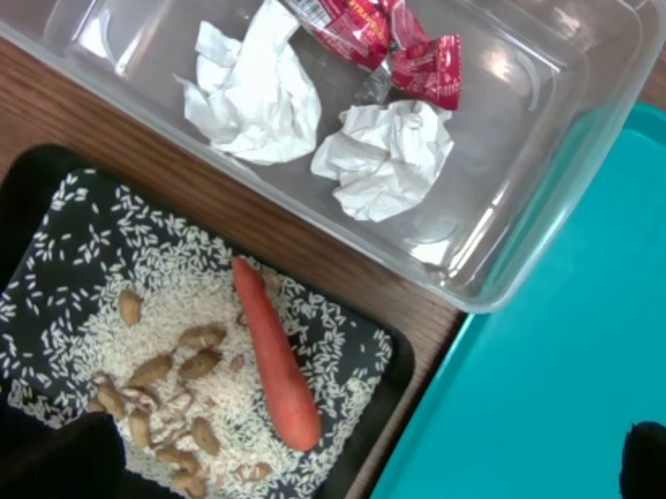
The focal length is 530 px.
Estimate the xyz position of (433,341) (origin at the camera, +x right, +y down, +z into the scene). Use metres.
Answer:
(0.069, 0.063, 0.357)

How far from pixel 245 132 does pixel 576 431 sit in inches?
11.66

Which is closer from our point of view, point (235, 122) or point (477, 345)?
point (235, 122)

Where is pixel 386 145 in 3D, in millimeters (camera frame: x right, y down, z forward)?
(31, -60, 304)

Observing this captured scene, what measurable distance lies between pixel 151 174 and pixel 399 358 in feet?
0.678

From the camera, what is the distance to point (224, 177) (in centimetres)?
35.7

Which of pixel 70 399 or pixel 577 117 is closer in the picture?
pixel 577 117

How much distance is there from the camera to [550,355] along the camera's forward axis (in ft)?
1.155

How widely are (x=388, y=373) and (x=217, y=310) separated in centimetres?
12.2

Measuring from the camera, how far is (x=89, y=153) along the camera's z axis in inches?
14.22

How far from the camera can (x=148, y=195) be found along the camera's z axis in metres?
0.356

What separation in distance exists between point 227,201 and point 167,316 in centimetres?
8.6

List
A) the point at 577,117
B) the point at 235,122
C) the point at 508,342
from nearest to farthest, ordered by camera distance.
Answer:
the point at 235,122 → the point at 577,117 → the point at 508,342

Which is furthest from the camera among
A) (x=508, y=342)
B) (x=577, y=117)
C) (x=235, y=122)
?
(x=508, y=342)

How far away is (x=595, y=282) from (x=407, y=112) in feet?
0.584

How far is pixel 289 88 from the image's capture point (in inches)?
12.61

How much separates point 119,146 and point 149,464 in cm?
21.2

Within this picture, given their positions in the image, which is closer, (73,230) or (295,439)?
(295,439)

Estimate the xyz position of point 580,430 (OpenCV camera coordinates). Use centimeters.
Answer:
(17.4, 12.7, 35.3)

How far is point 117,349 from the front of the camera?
0.359 meters

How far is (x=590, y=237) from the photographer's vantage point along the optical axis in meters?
0.348

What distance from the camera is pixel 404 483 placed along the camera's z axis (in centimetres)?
35.9

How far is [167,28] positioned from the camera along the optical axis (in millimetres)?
354
